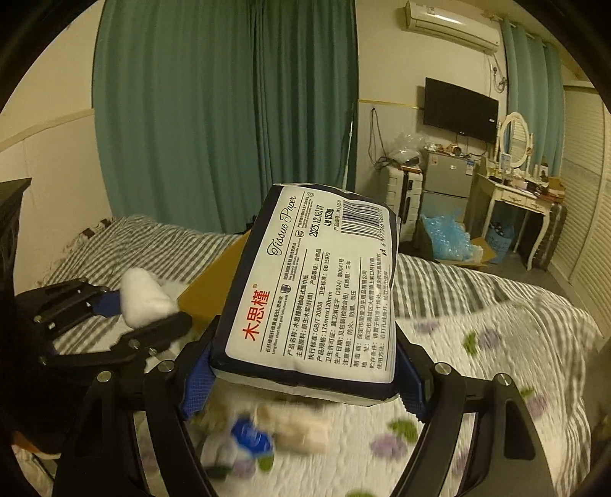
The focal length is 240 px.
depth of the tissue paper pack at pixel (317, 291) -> 0.096 meters
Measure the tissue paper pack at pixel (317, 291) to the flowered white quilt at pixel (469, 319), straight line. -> 0.354 meters
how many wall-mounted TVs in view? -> Just one
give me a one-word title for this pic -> Bedroom
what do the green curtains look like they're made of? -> They look like they're made of woven fabric.
